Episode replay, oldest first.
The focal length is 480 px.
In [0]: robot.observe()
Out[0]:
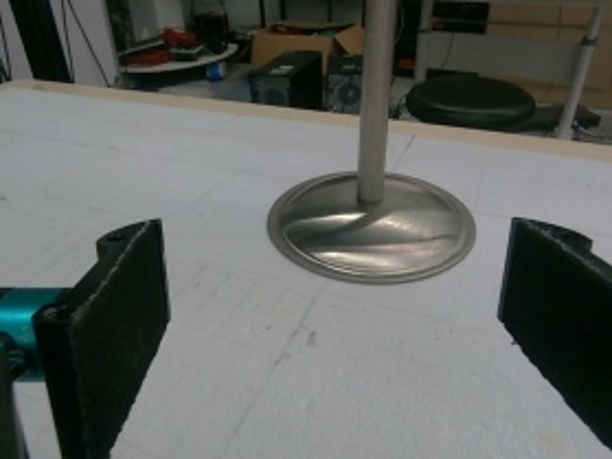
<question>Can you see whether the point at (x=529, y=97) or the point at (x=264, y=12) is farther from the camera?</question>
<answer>the point at (x=264, y=12)</answer>
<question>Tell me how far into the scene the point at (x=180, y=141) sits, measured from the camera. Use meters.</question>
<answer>0.487 metres</answer>
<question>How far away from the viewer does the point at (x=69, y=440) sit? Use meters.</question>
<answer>0.067 metres</answer>
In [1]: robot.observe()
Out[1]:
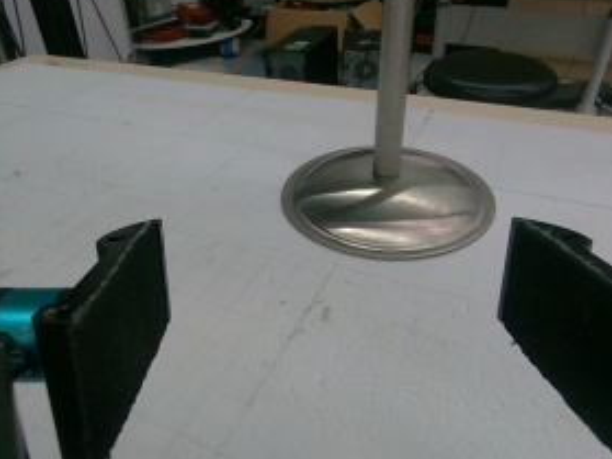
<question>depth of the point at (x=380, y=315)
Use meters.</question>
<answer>0.249 metres</answer>
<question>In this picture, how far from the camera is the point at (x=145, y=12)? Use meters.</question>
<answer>3.134 metres</answer>
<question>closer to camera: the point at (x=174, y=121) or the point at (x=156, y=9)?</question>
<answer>the point at (x=174, y=121)</answer>
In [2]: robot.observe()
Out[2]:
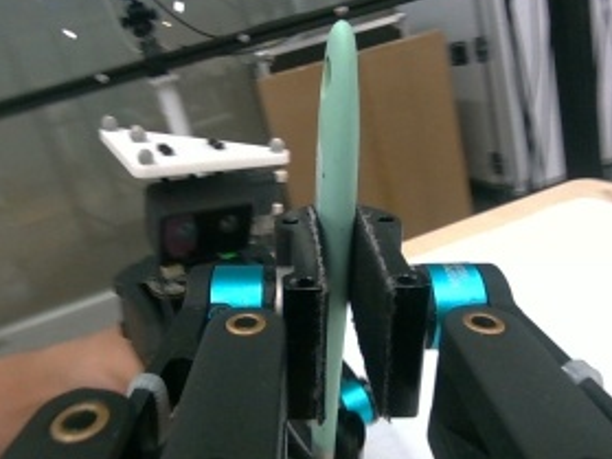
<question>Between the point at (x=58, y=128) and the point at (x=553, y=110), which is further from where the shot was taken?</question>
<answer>the point at (x=58, y=128)</answer>
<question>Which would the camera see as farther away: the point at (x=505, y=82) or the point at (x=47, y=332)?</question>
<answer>the point at (x=47, y=332)</answer>
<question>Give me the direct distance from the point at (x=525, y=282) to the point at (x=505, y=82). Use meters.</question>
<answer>1.743 metres</answer>
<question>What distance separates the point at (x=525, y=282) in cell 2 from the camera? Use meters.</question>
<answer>0.473 metres</answer>
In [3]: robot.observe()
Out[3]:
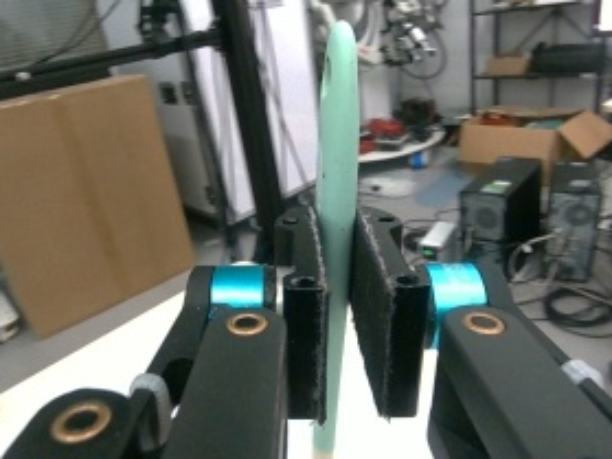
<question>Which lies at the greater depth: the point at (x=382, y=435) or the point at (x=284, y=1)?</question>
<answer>the point at (x=284, y=1)</answer>
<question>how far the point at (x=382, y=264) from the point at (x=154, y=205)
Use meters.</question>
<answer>2.021 metres</answer>
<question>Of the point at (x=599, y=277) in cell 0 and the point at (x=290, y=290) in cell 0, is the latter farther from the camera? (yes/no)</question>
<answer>yes</answer>
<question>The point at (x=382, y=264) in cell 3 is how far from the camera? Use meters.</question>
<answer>0.086 metres</answer>
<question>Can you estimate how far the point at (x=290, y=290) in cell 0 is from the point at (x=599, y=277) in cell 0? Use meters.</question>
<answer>0.219 metres</answer>
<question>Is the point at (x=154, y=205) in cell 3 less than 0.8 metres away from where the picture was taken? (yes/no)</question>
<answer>no</answer>
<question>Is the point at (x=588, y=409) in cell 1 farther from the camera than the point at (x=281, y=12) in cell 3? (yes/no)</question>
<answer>no</answer>
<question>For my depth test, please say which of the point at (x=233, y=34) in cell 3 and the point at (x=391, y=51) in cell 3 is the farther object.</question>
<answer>the point at (x=391, y=51) in cell 3</answer>
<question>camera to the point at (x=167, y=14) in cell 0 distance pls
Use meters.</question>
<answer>3.128 metres</answer>
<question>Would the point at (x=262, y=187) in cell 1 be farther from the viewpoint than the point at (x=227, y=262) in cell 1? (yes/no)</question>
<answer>yes</answer>
